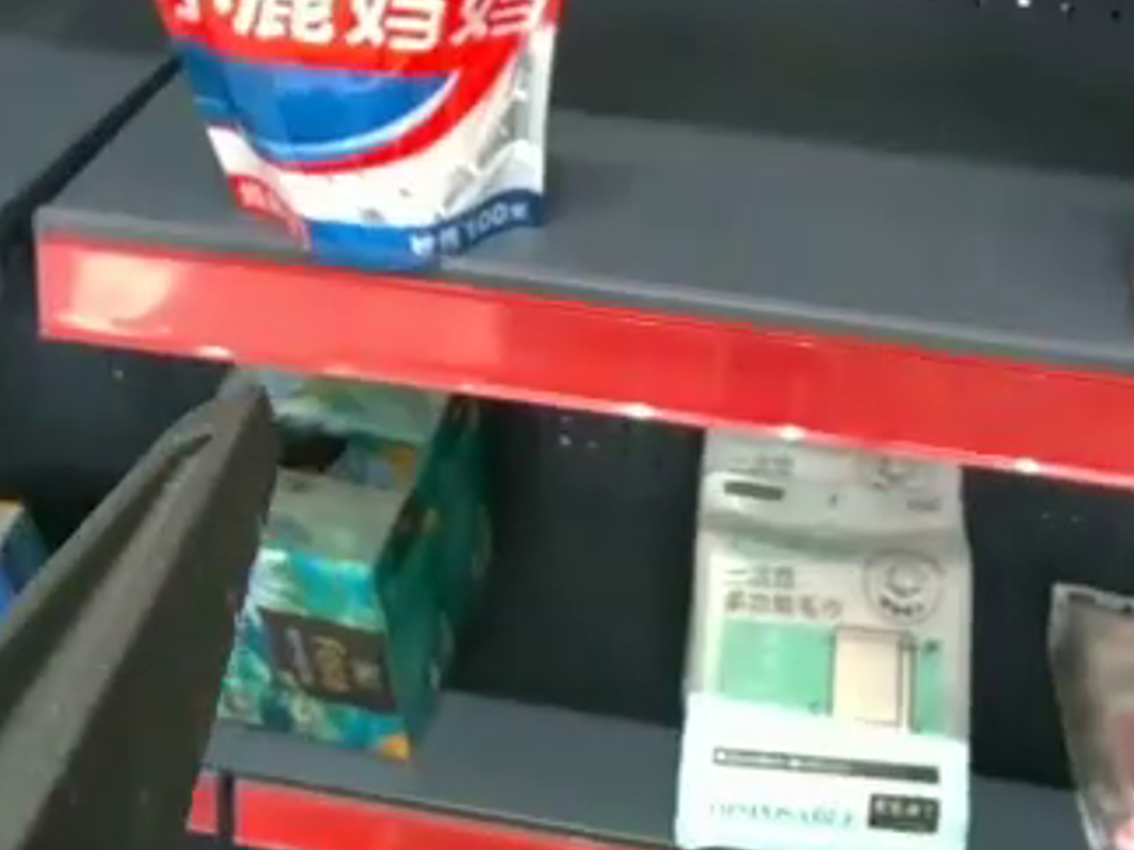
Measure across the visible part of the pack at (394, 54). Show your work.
True size: about 12.2 cm
Endpoints: (176, 54), (551, 54)
Apparent size = 551 - 176 = 375 px
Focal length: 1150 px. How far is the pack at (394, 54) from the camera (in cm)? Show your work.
Distance from the camera = focal length * true size / apparent size = 1150 * 12.2 / 375 = 37.4 cm
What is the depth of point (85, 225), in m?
0.41
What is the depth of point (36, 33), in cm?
50.0
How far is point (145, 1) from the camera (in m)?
0.53
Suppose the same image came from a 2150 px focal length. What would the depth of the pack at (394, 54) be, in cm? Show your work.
Distance from the camera = focal length * true size / apparent size = 2150 * 12.2 / 375 = 69.9 cm
